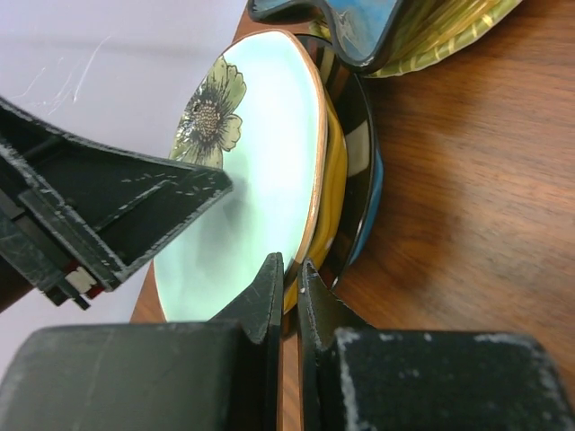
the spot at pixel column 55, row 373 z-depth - 0.031 m.
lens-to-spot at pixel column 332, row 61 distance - 0.198 m.
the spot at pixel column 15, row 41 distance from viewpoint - 0.302 m.
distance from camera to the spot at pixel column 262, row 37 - 0.190 m.
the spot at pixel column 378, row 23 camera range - 0.171 m.
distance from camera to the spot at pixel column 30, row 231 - 0.133 m.
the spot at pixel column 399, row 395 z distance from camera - 0.030 m.
